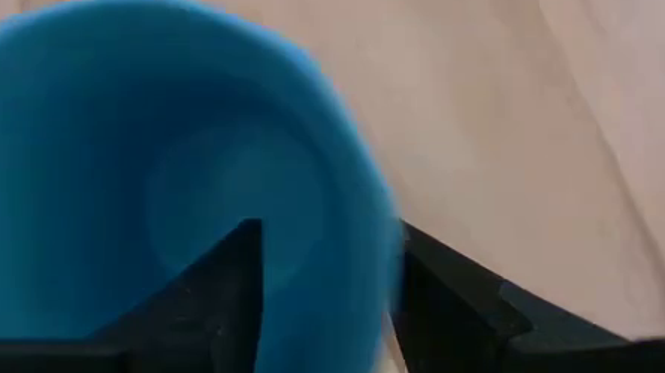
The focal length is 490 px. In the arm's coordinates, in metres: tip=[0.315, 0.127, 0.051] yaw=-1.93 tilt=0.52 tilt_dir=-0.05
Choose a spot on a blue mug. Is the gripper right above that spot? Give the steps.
Blue mug: at (133, 123)
Going straight down, the gripper lands at: (343, 231)
Error right in the picture ≈ -0.058 m
Error up in the picture ≈ 0.032 m
Picture right, in the arm's axes = (cos(yaw), sin(yaw)) = (cos(-1.93), sin(-1.93)) = (-0.352, -0.936)
Picture up, in the arm's axes = (-sin(yaw), cos(yaw)) = (0.936, -0.352)
Move = error right × picture right + error up × picture up = -0.058 × (-0.352, -0.936) + 0.032 × (0.936, -0.352) = (0.050, 0.043) m
Target = tip + move = (0.315, 0.127) + (0.050, 0.043) = (0.365, 0.170) m
Distance to move = √(0.050² + 0.043²) = 0.066 m
Lined up (within 0.02 m)? 0.066 ≥ 0.02, so no
